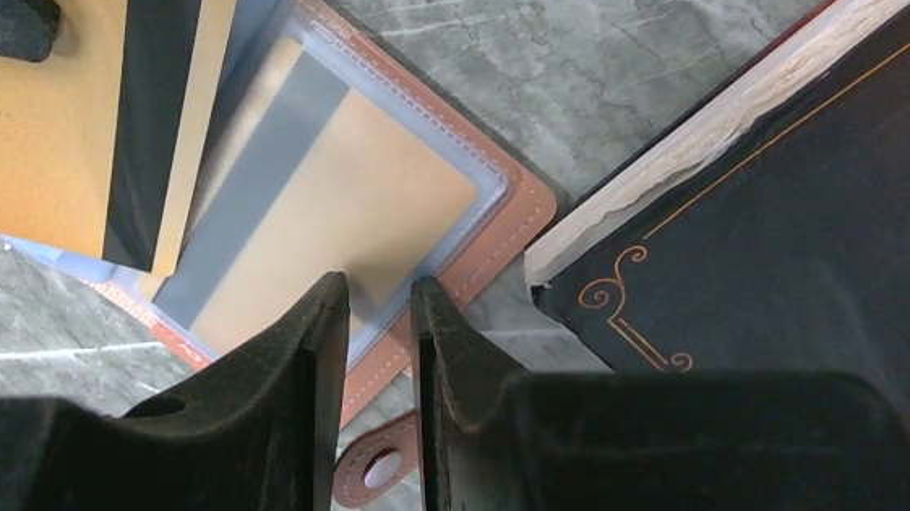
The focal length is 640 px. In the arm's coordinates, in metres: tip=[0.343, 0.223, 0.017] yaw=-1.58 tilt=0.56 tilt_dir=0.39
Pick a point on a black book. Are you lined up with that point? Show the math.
Black book: at (745, 245)
Spot straight below the gripper: (394, 272)
Gap right in the picture ≈ 0.071 m
Gap up in the picture ≈ 0.022 m
Picture right, in the arm's axes = (cos(yaw), sin(yaw)) = (cos(-1.58), sin(-1.58)) = (-0.009, -1.000)
Picture up, in the arm's axes = (-sin(yaw), cos(yaw)) = (1.000, -0.009)
Move = gap right * picture right + gap up * picture up = 0.071 * (-0.009, -1.000) + 0.022 * (1.000, -0.009) = (0.021, -0.071) m
New position = tip + move = (0.343, 0.223) + (0.021, -0.071) = (0.364, 0.152) m
Distance to move = sqrt(0.021^2 + (-0.071)^2) = 0.074 m
Lined up (within 0.02 m)? 0.074 >= 0.02, so no
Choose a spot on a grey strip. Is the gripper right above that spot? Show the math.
Grey strip: at (305, 103)
Spot straight below the gripper: (394, 272)
Gap right in the picture ≈ -0.020 m
Gap up in the picture ≈ 0.040 m
Picture right, in the arm's axes = (cos(yaw), sin(yaw)) = (cos(-1.58), sin(-1.58)) = (-0.009, -1.000)
Picture up, in the arm's axes = (-sin(yaw), cos(yaw)) = (1.000, -0.009)
Move = gap right * picture right + gap up * picture up = -0.020 * (-0.009, -1.000) + 0.040 * (1.000, -0.009) = (0.040, 0.020) m
New position = tip + move = (0.343, 0.223) + (0.040, 0.020) = (0.383, 0.243) m
Distance to move = sqrt(0.040^2 + 0.020^2) = 0.045 m
Lined up (within 0.02 m)? 0.045 >= 0.02, so no
